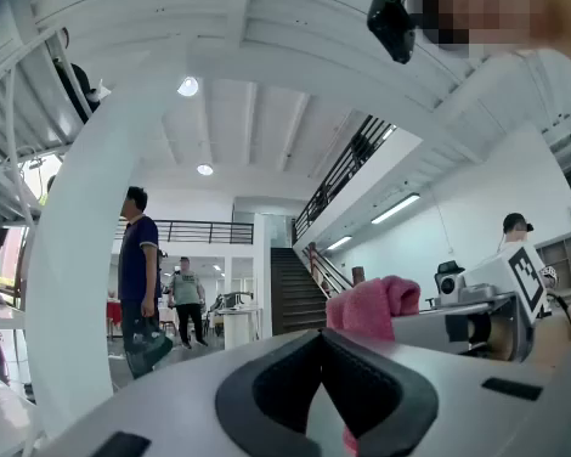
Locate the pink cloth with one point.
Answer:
(372, 308)

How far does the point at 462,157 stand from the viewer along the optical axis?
6.195 ft

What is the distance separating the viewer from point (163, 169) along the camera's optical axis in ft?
20.704

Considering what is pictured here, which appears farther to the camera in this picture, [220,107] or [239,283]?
[239,283]

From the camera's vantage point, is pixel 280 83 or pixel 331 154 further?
pixel 331 154

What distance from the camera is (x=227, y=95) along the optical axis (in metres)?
4.498

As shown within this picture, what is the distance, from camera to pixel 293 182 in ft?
24.794

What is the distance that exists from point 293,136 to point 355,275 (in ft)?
15.958

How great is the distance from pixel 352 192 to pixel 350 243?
2.475 m

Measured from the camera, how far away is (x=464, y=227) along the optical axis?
193.7 centimetres

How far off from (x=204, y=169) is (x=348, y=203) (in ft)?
15.063

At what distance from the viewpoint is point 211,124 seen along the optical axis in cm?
531.3

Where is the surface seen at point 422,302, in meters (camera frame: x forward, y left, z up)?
(2.566, -2.451, -1.321)

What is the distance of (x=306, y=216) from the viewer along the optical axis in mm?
6103

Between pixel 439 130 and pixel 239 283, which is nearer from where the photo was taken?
pixel 439 130

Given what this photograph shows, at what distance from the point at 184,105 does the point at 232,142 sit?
207.1cm

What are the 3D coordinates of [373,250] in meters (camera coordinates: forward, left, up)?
(4.044, -2.113, -0.524)

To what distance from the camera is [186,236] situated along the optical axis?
5.919m
